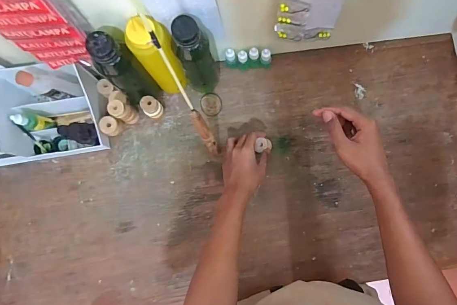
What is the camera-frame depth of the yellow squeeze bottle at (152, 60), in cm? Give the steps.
Edges: (131, 17), (185, 86)
True size parallel to the image plane ≈ 15.6 cm
Size in the image = sqrt((185 - 131)^2 + (86 - 17)^2) = 88 px
Focal length ≈ 310 px
Depth = focal length * true size / size in the image = 310 * 15.6 / 88 = 55.0 cm
